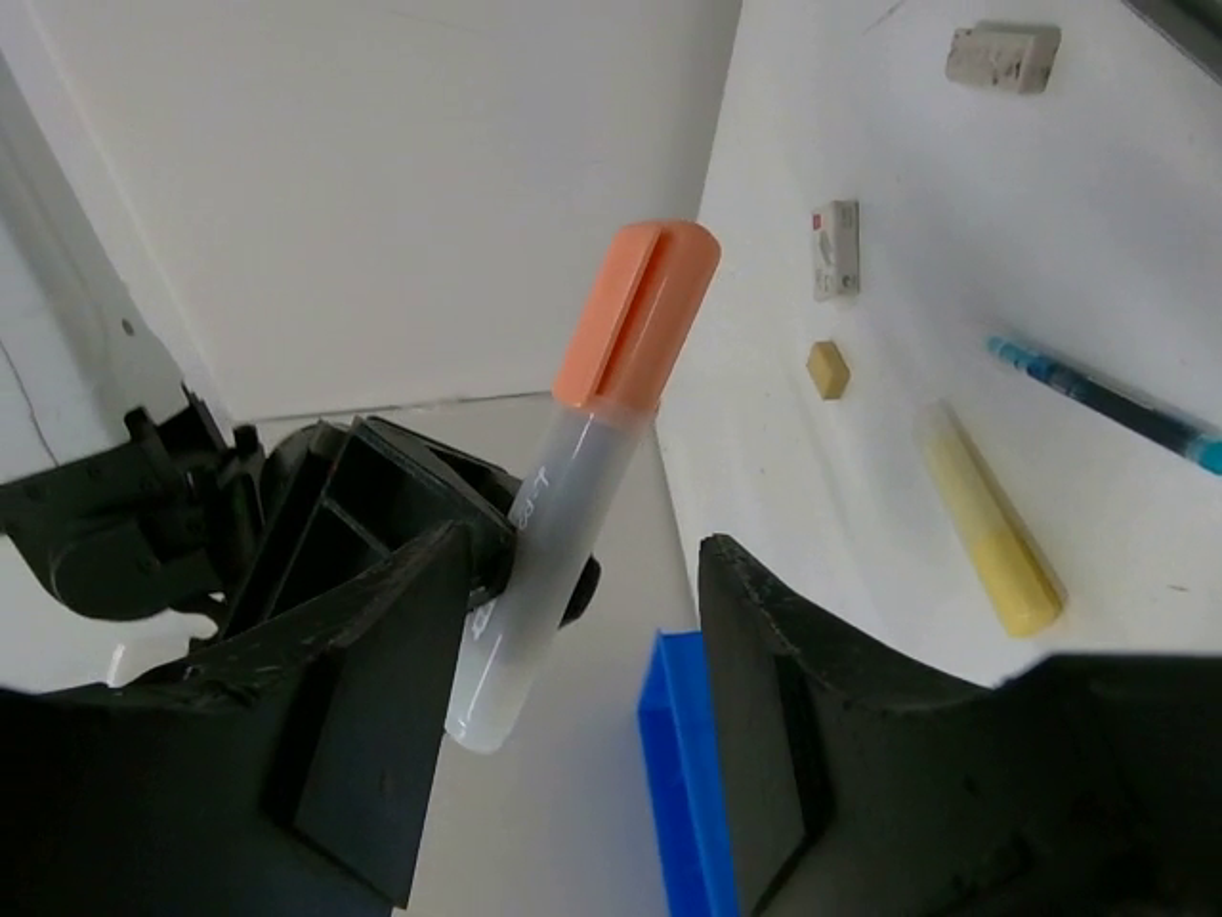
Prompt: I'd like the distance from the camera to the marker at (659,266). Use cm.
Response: That's 15.2 cm.

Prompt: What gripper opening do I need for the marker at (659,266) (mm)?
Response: About 17 mm.

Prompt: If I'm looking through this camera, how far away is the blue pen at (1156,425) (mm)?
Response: The blue pen at (1156,425) sits about 239 mm away.

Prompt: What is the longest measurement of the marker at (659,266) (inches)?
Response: It's 4.5 in long.

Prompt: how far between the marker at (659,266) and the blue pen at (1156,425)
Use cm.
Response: Best guess: 19.0 cm.

